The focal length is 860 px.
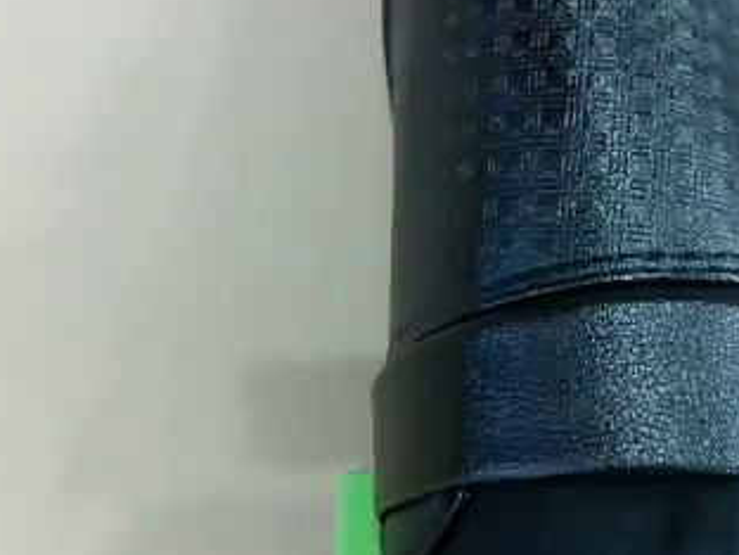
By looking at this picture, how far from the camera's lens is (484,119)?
122mm

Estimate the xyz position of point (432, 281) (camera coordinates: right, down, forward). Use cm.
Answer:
(0.9, 0.1, 12.3)

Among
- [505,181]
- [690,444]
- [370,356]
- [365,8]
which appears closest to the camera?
[690,444]

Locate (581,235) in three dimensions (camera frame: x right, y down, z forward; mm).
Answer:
(27, -5, 109)

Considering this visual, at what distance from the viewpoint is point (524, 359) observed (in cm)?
10.5

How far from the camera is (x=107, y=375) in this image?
0.639 ft

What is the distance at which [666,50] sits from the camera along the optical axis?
0.113m

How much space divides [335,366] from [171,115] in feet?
0.219

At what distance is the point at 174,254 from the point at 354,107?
2.00 inches

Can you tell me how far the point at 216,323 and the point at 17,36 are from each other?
78 millimetres

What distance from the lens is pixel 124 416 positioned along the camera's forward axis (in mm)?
198

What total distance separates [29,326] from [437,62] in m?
0.116

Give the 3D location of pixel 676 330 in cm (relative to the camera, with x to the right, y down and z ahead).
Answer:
(3.7, 0.6, 10.0)

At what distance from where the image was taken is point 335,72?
174 mm

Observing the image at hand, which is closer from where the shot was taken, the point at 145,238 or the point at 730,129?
the point at 730,129

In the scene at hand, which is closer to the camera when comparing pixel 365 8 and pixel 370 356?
pixel 365 8

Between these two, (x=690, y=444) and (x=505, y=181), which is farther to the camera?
(x=505, y=181)

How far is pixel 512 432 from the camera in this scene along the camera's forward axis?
0.104 meters

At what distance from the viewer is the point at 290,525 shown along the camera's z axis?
0.209m

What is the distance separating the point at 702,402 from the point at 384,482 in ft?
0.145

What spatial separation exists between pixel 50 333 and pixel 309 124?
77 mm

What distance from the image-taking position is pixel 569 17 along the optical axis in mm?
115

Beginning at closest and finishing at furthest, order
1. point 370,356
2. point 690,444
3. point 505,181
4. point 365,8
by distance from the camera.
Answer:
point 690,444 → point 505,181 → point 365,8 → point 370,356
